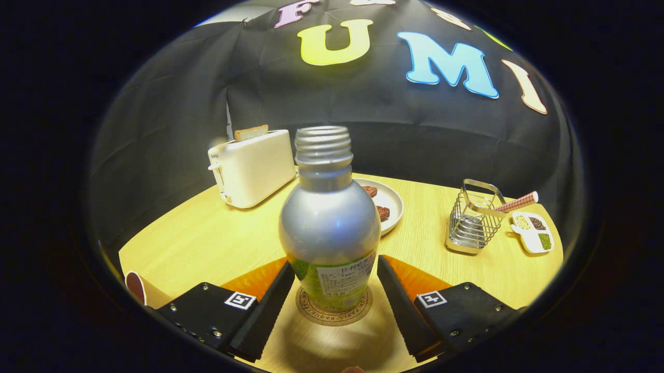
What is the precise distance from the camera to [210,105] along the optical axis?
585 mm

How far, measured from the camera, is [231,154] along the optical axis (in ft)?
0.96

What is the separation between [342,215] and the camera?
7.6 centimetres

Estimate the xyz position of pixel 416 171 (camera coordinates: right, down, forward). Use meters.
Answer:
(0.252, -0.081, 0.497)

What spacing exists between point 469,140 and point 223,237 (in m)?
0.70

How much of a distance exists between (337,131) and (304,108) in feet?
1.96

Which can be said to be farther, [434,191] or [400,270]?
[434,191]

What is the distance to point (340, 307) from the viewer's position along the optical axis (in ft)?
0.38

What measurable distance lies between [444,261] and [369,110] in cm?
50.0

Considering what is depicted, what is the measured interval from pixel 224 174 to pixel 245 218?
0.12 m

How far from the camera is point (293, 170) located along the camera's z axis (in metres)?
0.51

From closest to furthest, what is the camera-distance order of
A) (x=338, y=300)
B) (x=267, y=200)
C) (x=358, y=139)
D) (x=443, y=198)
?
1. (x=338, y=300)
2. (x=443, y=198)
3. (x=267, y=200)
4. (x=358, y=139)

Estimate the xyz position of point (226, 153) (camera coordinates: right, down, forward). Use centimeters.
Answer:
(-23.0, -9.5, 29.3)

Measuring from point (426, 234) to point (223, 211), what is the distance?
46.4 cm

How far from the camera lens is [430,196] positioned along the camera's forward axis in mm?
357

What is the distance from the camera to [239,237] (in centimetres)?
28.2

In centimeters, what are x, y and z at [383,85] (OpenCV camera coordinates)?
(14.2, -37.7, 40.5)

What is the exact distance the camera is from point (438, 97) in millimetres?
351

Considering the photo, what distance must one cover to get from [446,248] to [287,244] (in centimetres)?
25.3

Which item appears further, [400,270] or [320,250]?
[400,270]

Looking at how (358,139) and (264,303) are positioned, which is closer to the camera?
(264,303)

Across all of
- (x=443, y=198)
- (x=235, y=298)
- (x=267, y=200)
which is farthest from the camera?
(x=267, y=200)

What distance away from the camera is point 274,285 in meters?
0.09
